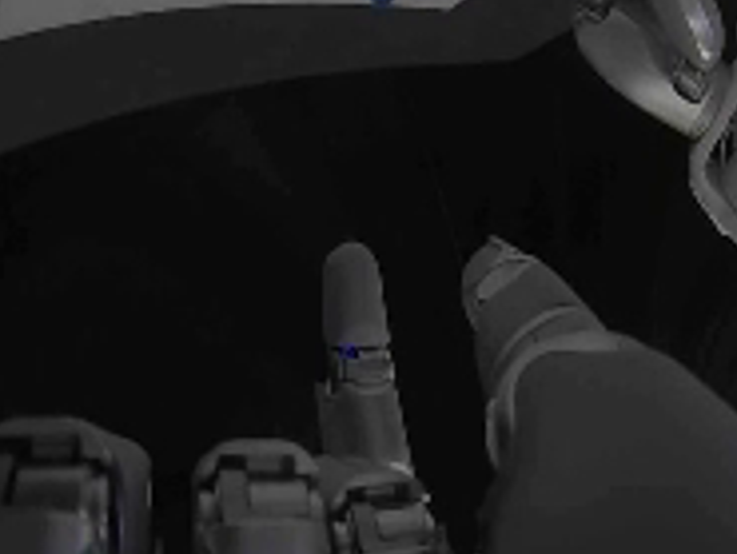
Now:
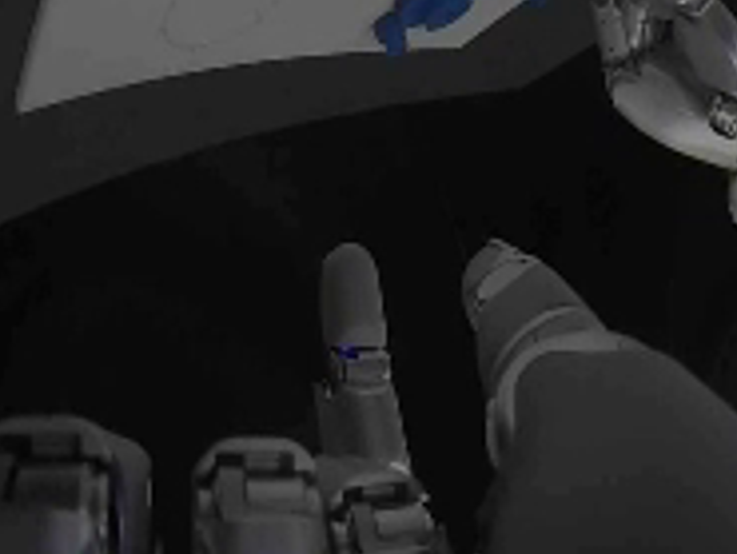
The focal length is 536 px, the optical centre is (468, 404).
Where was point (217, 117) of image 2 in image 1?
[197, 64]
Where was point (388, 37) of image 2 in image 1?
out of view
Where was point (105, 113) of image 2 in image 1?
[81, 50]
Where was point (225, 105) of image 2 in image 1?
[206, 51]
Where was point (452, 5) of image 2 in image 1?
out of view
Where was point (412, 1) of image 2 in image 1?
out of view
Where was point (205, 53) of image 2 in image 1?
out of view
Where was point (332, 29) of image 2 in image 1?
out of view
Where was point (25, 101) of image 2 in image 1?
out of view
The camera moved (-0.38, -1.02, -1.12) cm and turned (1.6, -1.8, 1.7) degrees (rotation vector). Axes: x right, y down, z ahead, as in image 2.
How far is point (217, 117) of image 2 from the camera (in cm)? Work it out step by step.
In image 1: (197, 64)
Lens distortion: too large to triangulate
Depth ≈ 33.7 cm
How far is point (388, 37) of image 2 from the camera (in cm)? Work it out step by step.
In image 1: out of view, so can't triangulate
Depth ≈ 32.5 cm
